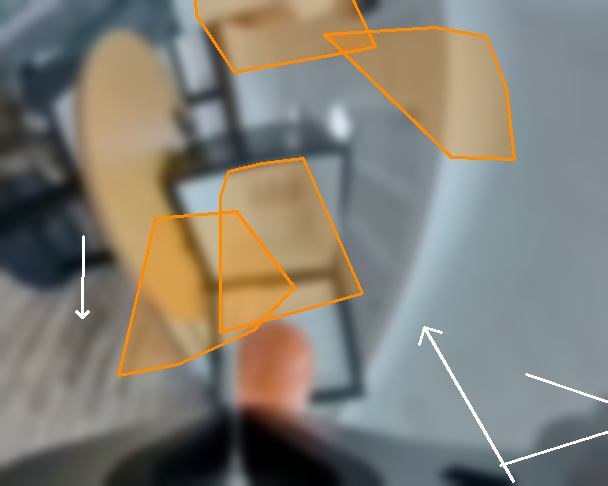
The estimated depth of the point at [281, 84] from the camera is 343.6 centimetres.
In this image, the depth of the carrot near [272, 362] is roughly 11.4 centimetres.
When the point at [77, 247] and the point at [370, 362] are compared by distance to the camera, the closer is the point at [77, 247].
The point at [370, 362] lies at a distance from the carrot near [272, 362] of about 330.5 centimetres.
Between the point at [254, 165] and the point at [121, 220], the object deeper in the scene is the point at [254, 165].
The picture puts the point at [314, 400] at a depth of 55.9 centimetres.
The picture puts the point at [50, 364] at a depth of 46.0 centimetres.
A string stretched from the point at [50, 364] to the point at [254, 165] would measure 109.8 centimetres.
